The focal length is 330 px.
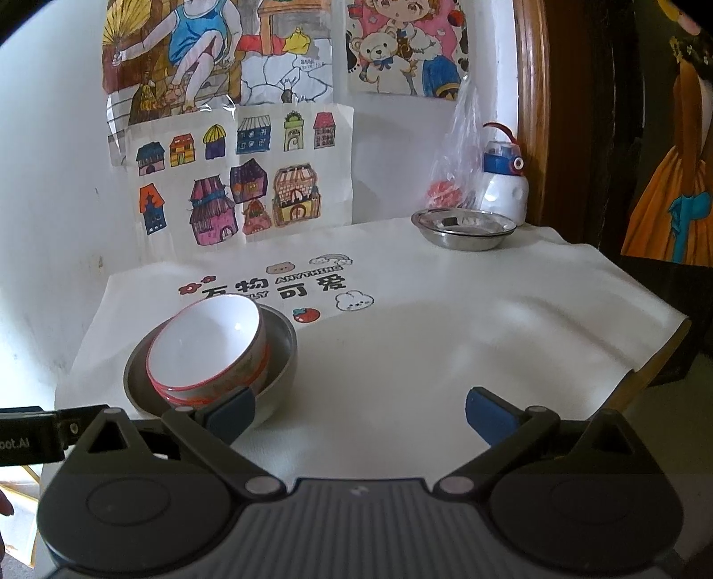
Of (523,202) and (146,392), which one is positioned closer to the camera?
(146,392)

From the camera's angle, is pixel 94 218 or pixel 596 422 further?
pixel 94 218

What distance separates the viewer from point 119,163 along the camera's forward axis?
1.222 ft

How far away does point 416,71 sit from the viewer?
1.592 ft

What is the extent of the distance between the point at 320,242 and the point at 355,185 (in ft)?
0.449

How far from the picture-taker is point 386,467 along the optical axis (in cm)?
18.4

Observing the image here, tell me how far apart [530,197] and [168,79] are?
2.257 feet

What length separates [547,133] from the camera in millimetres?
491

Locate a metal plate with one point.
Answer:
[464,227]

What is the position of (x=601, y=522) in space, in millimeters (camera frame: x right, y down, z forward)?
(42, 37, 36)

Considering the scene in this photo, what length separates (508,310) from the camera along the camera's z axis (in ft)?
1.064

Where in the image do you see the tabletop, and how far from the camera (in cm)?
[446,339], 29.0 cm

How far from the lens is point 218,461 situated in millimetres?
61

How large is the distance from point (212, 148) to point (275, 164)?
108mm

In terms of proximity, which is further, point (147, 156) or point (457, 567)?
point (147, 156)

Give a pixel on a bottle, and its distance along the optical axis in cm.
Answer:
[506, 183], 51.1 cm

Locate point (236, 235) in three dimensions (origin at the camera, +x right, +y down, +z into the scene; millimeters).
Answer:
(-206, -122, 516)

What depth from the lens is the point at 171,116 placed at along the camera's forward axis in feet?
1.236

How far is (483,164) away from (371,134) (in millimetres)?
200

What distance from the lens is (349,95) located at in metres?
0.469
